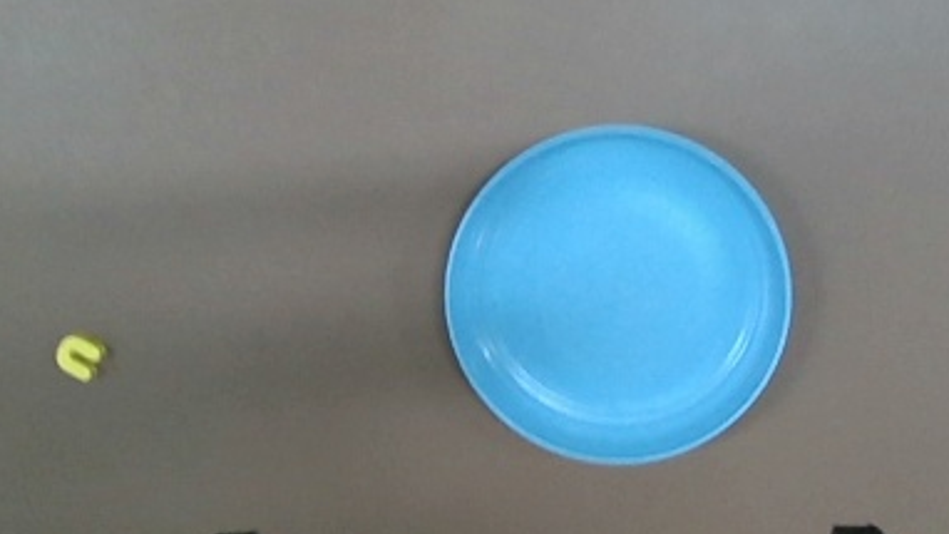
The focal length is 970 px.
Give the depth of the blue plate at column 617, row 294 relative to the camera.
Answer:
56.8 centimetres
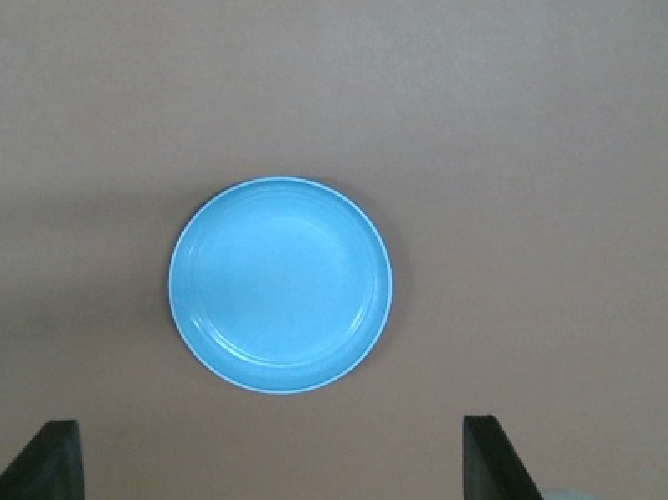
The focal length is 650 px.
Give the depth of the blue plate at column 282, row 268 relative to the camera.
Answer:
59.0 centimetres
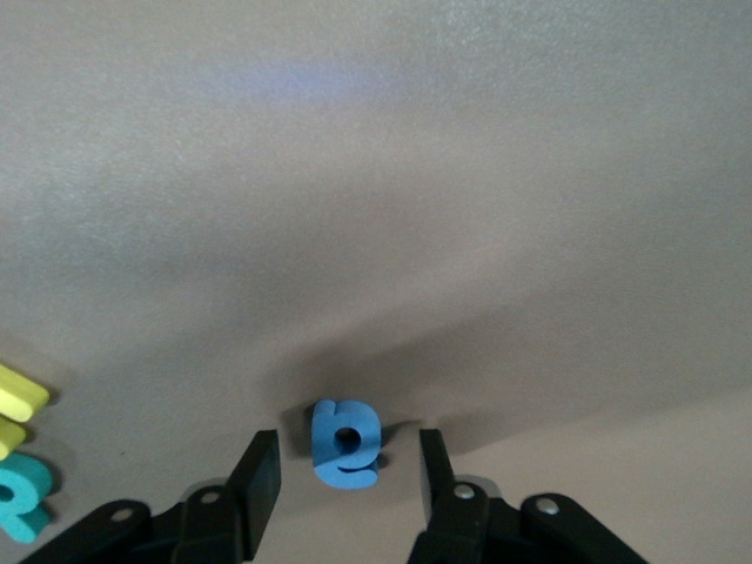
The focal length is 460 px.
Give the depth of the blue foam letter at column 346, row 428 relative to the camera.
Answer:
15.9 centimetres
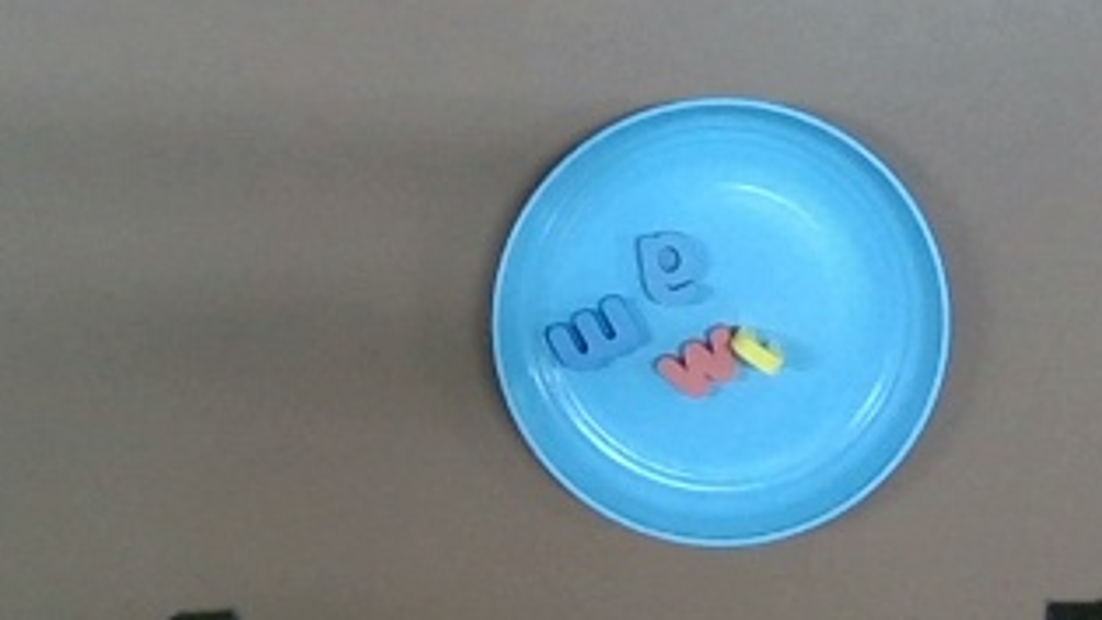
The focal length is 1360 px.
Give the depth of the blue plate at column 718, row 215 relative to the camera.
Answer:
60.0 centimetres
